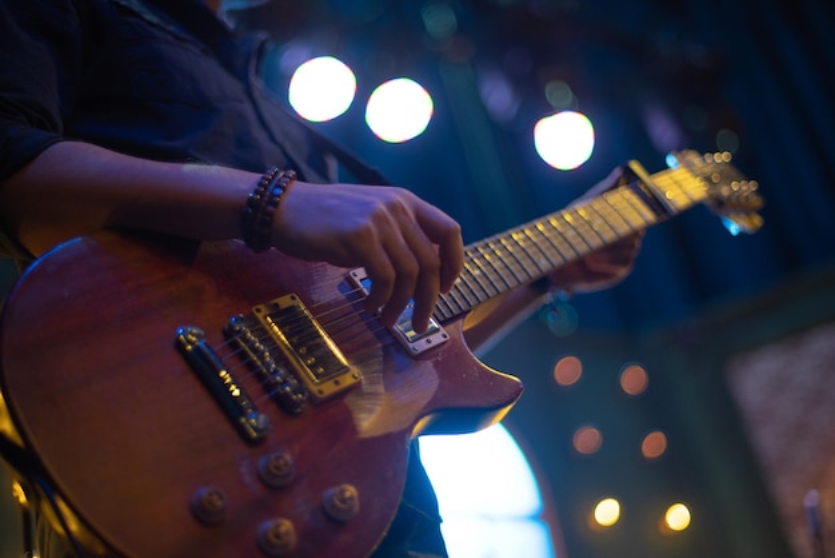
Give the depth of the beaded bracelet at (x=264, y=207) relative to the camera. 843 mm.
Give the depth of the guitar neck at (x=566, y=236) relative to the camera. 1233 mm.
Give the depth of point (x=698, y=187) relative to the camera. 1449 mm.
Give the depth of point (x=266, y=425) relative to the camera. 813 mm.
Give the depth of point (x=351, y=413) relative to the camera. 871 mm.
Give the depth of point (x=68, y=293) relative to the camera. 802 mm.
